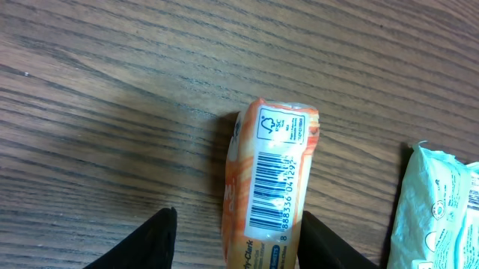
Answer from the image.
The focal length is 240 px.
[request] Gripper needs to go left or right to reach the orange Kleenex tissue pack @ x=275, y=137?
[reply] right
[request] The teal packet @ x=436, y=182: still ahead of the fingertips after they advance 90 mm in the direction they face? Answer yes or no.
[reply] No
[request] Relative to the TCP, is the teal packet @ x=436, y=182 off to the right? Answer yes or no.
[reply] Yes
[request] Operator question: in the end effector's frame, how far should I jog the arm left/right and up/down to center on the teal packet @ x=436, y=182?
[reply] Right 128 mm, then down 22 mm
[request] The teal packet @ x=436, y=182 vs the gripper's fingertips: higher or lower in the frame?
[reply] Higher
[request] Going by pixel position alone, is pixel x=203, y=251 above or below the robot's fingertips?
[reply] Below
